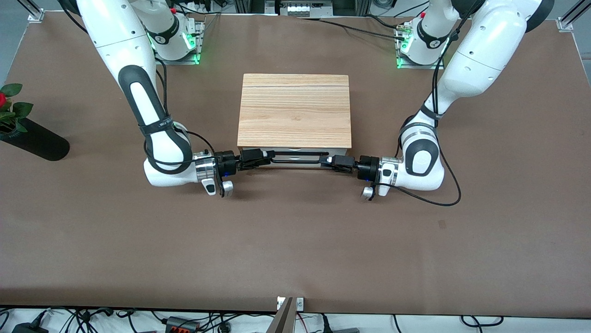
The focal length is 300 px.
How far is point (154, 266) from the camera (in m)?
1.00
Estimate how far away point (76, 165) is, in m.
1.12
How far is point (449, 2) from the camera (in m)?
1.00
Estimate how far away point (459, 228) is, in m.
1.04
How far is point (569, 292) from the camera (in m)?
0.98
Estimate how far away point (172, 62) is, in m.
1.27
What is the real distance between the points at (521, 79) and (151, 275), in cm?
159.6
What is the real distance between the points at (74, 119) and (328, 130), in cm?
101.0
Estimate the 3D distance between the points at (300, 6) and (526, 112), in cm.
163.7
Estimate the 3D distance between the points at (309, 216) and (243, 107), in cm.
43.5
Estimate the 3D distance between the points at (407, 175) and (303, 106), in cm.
37.7
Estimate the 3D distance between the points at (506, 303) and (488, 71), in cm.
75.9
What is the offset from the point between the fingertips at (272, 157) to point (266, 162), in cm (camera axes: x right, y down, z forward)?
-2.0, 1.6, 2.6
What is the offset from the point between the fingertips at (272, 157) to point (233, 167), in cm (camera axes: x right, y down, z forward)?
-10.6, 3.3, -7.1
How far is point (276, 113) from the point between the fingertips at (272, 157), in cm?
13.9
